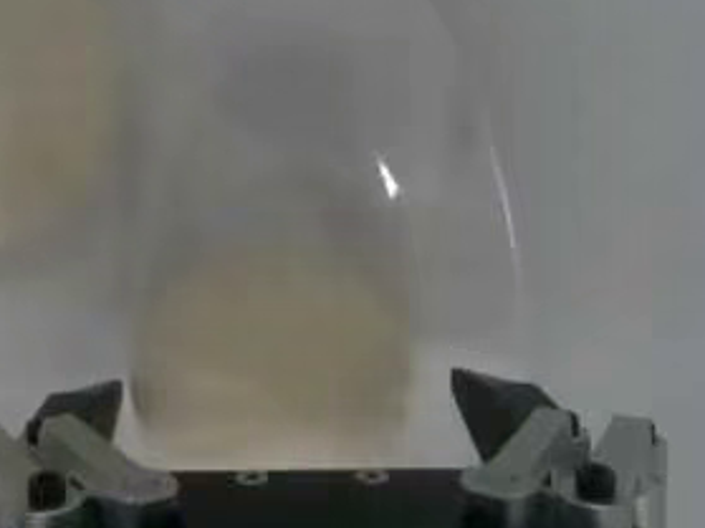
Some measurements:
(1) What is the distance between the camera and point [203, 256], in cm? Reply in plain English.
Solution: Point [203, 256] is at a depth of 23.5 cm.
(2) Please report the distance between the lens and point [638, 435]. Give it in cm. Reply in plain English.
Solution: The depth of point [638, 435] is 18.4 cm.
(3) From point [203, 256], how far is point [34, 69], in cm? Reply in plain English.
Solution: The straight-line distance between point [203, 256] and point [34, 69] is 6.9 cm.
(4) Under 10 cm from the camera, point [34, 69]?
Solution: No
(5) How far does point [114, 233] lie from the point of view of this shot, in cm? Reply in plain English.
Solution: From the lens, point [114, 233] is about 22.5 cm away.
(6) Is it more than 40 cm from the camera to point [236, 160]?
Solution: No
